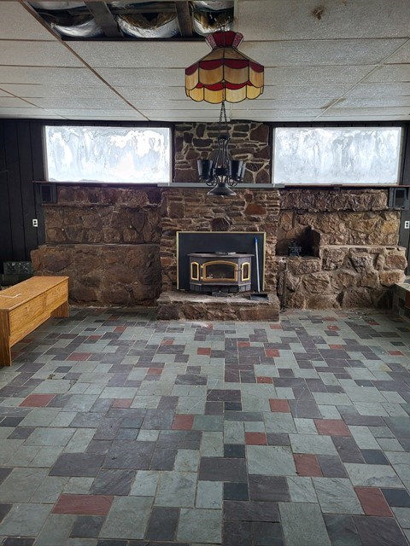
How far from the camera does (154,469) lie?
2.27 meters

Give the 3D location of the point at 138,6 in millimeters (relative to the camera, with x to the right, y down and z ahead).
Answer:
(-354, -1428, 2117)

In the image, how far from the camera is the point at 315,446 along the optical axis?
248 centimetres

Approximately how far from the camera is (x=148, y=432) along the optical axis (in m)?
2.62

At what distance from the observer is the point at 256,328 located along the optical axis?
4.74 metres

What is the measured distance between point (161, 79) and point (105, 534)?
319 cm

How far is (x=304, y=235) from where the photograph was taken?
589 centimetres

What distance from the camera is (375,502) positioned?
2.03 metres

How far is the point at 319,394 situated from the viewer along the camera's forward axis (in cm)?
315

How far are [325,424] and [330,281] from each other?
3158 millimetres

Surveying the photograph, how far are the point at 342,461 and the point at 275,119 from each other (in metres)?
4.22

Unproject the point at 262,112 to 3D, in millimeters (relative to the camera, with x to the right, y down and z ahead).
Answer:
(679, -1897, 4664)

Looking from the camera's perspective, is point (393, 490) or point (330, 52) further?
point (330, 52)

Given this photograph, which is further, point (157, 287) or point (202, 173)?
point (157, 287)

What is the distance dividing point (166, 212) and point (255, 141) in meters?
1.54

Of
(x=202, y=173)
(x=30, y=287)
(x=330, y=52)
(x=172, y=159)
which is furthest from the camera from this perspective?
(x=172, y=159)

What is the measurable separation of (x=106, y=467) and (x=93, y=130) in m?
4.61

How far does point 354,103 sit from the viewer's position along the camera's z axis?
4.20 meters

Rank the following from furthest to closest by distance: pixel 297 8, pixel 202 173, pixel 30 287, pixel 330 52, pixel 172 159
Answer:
pixel 172 159 > pixel 30 287 > pixel 202 173 > pixel 330 52 > pixel 297 8

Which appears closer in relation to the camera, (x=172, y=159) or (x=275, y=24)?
(x=275, y=24)

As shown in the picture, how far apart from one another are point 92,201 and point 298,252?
3.03 metres

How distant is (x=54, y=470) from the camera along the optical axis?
2.26 m

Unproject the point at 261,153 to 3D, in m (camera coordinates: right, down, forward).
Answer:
(0.78, -1.63, 5.41)
